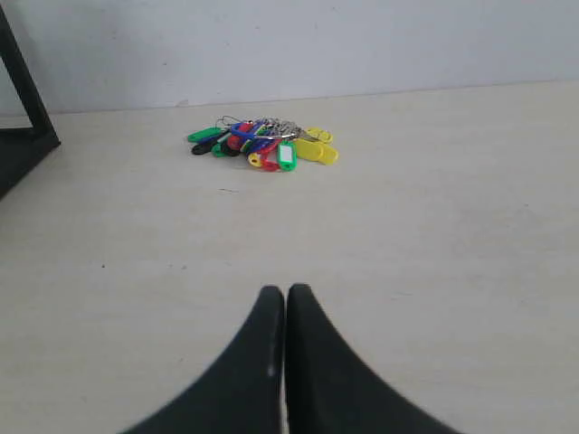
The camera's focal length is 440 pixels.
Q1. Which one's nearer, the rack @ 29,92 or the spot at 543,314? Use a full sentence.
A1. Comparing the rack @ 29,92 and the spot at 543,314, the smaller distance from the camera belongs to the spot at 543,314.

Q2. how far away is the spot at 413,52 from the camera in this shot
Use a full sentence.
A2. Looking through the camera, the spot at 413,52 is about 0.617 m away.

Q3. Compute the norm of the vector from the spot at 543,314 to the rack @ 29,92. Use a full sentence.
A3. As the crow flies, the spot at 543,314 to the rack @ 29,92 is 0.616 m.

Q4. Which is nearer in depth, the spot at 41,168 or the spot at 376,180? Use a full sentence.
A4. The nearer to the camera, of the spot at 41,168 and the spot at 376,180, is the spot at 376,180.

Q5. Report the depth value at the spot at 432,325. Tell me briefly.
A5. The spot at 432,325 is at a depth of 0.320 m.

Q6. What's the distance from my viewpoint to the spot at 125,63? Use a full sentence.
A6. The distance from the camera to the spot at 125,63 is 0.661 m.

